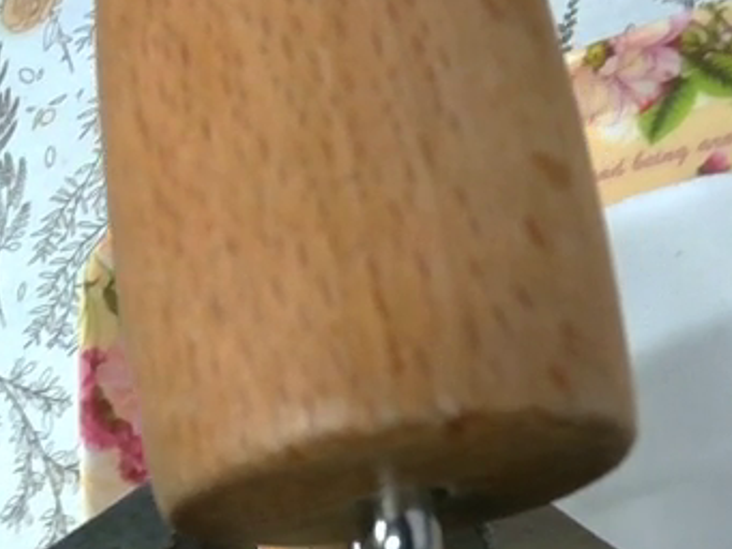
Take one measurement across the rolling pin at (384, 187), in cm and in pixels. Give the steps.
True size ≈ 4.1 cm
Edges: (114, 236), (587, 151)
Size in the image = √((587 − 114)² + (236 − 151)²) = 481 px
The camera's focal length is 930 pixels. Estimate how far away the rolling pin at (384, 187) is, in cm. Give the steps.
Distance = focal length × true size ÷ size in the image = 930 × 4.1 ÷ 481 = 7.9 cm
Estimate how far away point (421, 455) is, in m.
0.070
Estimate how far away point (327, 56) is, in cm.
7.4
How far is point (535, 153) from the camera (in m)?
0.076
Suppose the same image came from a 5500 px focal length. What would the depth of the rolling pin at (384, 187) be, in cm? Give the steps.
Distance = focal length × true size ÷ size in the image = 5500 × 4.1 ÷ 481 = 46.9 cm
